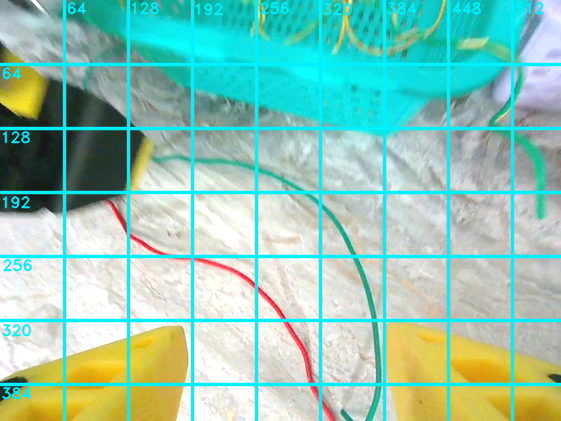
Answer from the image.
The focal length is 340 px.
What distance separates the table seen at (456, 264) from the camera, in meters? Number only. 0.215
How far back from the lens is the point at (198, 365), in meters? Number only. 0.217
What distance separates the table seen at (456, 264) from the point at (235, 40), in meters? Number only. 0.183
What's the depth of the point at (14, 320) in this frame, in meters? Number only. 0.245
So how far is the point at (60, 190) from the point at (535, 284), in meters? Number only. 0.265
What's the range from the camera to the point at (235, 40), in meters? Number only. 0.162
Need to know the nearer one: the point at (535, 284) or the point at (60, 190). point at (60, 190)
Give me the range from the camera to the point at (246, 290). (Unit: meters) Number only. 0.228
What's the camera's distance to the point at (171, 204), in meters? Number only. 0.258
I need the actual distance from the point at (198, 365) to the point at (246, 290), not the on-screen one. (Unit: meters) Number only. 0.055
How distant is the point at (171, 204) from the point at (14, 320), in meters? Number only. 0.139
